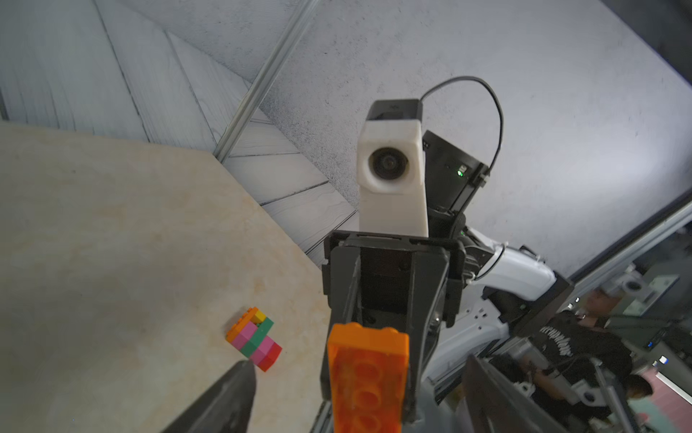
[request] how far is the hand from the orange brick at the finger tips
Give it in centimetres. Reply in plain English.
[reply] About 0.6 centimeters.
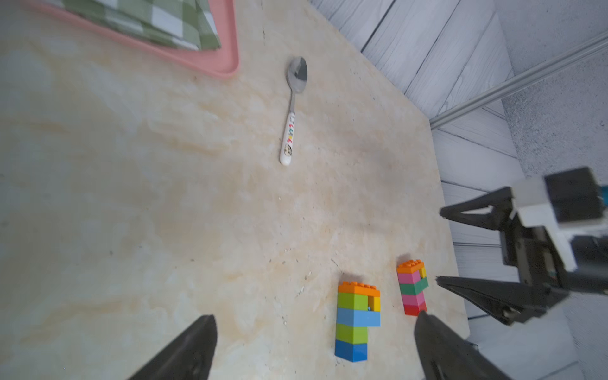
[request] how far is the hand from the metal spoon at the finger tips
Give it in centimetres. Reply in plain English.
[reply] About 28.9 centimeters.
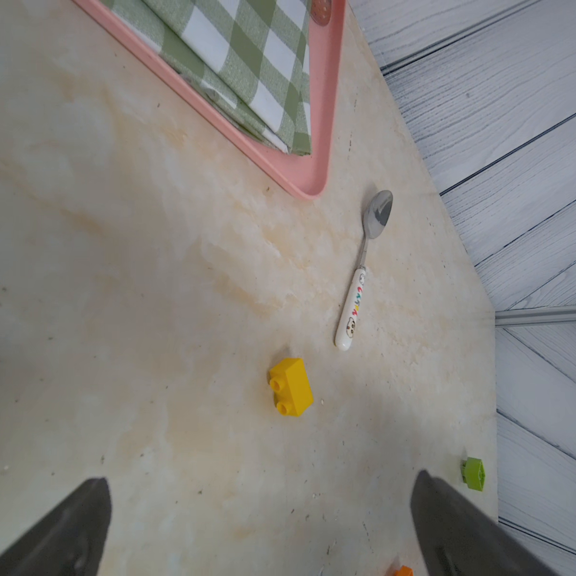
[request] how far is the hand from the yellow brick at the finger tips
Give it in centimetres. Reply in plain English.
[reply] About 12.1 centimeters.
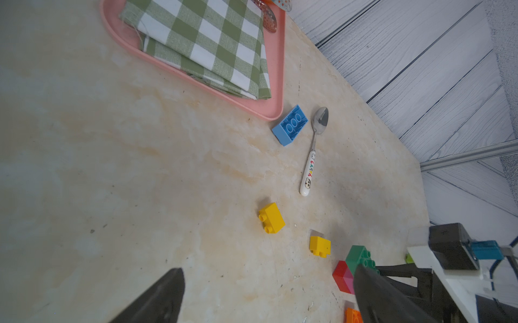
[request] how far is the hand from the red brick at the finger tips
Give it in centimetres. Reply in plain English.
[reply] About 24.6 centimeters.
